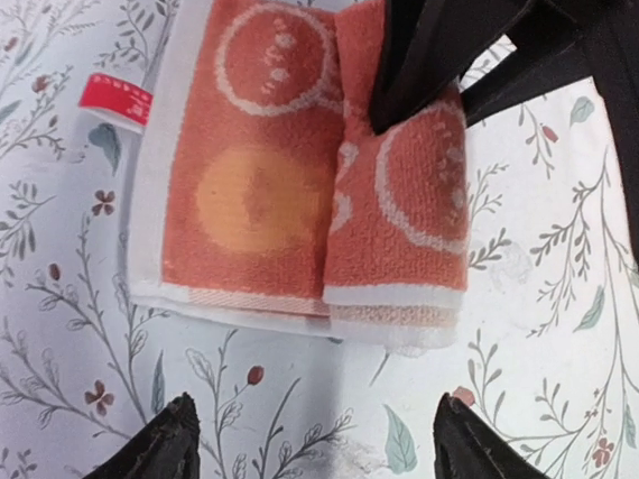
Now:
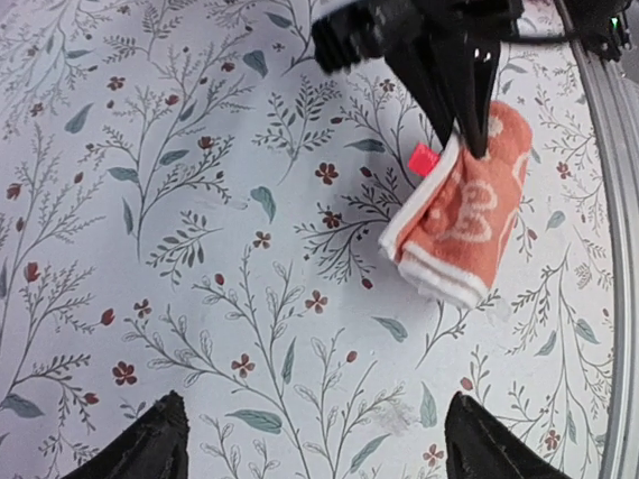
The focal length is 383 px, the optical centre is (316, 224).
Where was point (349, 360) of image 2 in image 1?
[251, 382]
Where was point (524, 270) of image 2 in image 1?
[544, 193]
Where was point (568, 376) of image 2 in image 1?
[625, 353]
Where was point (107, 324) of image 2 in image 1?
out of view
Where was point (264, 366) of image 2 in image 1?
[125, 397]
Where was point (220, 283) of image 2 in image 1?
[55, 277]
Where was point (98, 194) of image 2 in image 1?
out of view
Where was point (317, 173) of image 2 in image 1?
hidden
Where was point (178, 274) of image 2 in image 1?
[11, 272]
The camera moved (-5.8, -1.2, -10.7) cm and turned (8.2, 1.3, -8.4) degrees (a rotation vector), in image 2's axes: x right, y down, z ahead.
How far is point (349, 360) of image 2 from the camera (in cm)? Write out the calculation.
Match in image 1: (251, 382)
Lens distortion: too large to triangulate
Estimated depth ≈ 23.2 cm
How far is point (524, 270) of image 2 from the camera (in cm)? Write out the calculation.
Match in image 1: (544, 193)
Lens distortion: too large to triangulate
Estimated depth ≈ 26.7 cm
